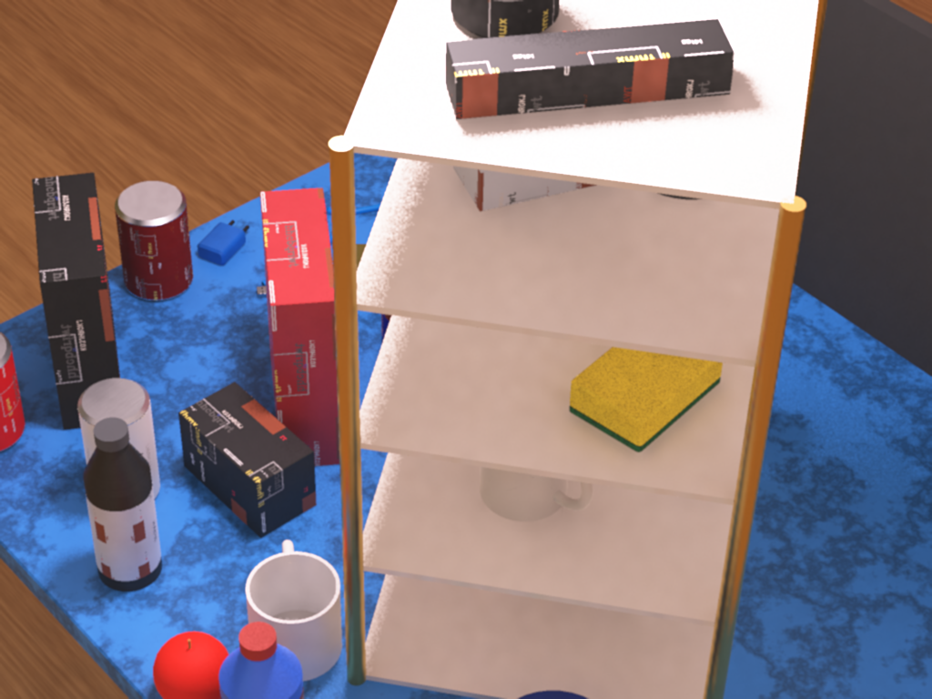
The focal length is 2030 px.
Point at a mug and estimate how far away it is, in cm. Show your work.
Position in the image: (298, 598)
Edge pixels: (260, 563), (341, 648)
Size in pixels = sqrt((341 - 260)**2 + (648 - 563)**2) = 117 px
Physical size ~ 10.4 cm
Depth = focal length * physical size / size in pixels = 2030 * 10.4 / 117 = 180.4 cm
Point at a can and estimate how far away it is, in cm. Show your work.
Position in the image: (154, 240)
Edge pixels: (148, 181), (160, 299)
Size in pixels = sqrt((160 - 148)**2 + (299 - 181)**2) = 119 px
Physical size ~ 12.6 cm
Depth = focal length * physical size / size in pixels = 2030 * 12.6 / 119 = 214.9 cm
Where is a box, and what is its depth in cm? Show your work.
Position in the image: (248, 459)
Edge pixels: (192, 405), (304, 511)
Size in pixels = sqrt((304 - 192)**2 + (511 - 405)**2) = 154 px
Physical size ~ 14.8 cm
Depth = focal length * physical size / size in pixels = 2030 * 14.8 / 154 = 195.1 cm
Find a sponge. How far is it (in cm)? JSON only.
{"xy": [640, 392], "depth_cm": 159.5}
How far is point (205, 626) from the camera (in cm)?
183.9
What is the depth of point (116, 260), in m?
3.390
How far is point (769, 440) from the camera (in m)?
2.027
